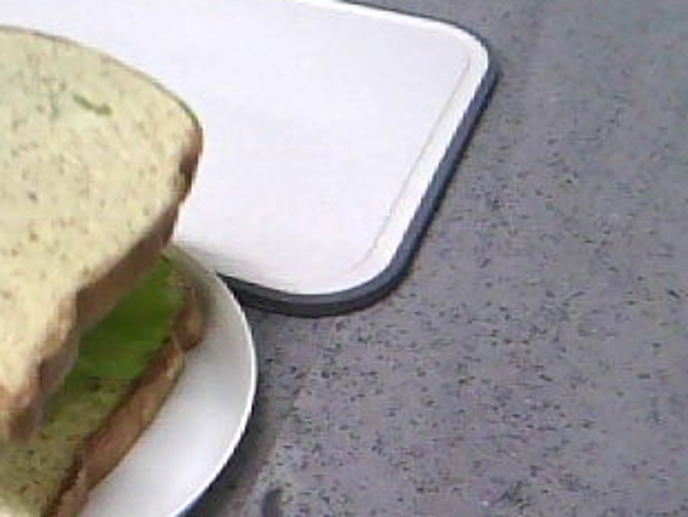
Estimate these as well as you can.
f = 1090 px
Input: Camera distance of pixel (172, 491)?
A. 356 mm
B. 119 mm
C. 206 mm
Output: A
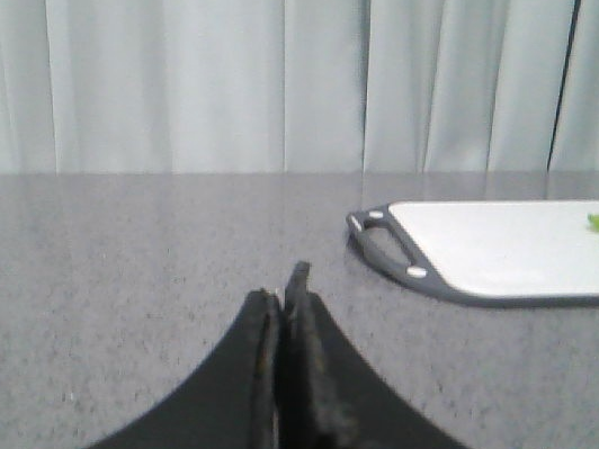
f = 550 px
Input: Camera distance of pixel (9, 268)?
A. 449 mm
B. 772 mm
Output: A
